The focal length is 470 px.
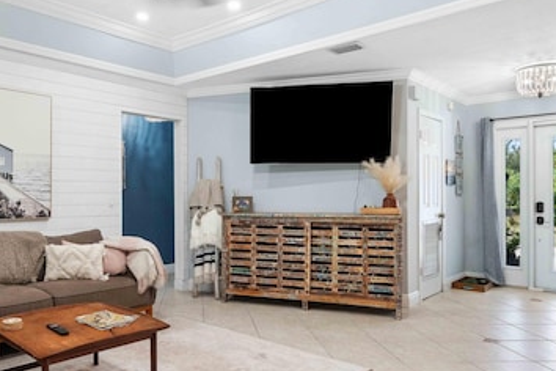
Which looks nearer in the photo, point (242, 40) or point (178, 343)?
point (178, 343)

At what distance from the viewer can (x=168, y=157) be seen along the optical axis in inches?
280

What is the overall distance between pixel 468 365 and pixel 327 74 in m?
3.14

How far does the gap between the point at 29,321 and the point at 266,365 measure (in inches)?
63.7

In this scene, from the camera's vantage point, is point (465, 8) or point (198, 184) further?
point (198, 184)

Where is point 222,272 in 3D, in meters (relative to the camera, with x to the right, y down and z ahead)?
(-0.66, 1.00, 5.31)

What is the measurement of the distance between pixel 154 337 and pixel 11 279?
175 centimetres

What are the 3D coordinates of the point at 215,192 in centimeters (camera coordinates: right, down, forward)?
(-77, 8, 555)

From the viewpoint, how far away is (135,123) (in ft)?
21.4

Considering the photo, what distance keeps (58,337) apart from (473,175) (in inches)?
236

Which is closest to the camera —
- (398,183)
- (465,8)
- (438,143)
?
(465,8)

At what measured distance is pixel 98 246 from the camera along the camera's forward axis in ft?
13.3

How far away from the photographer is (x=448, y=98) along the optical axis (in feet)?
20.9

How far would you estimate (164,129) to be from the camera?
6.95 m

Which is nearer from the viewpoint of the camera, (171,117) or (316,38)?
(316,38)

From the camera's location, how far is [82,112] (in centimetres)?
453

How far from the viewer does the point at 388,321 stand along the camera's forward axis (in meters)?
4.67

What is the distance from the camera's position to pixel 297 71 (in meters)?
5.08

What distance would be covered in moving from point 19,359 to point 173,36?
3.46m

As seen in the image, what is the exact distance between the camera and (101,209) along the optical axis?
4.71 m

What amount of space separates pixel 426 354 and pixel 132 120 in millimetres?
4732

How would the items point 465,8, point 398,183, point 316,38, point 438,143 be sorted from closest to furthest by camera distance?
point 465,8, point 316,38, point 398,183, point 438,143

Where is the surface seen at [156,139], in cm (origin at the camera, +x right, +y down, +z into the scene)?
(-186, -70, 685)
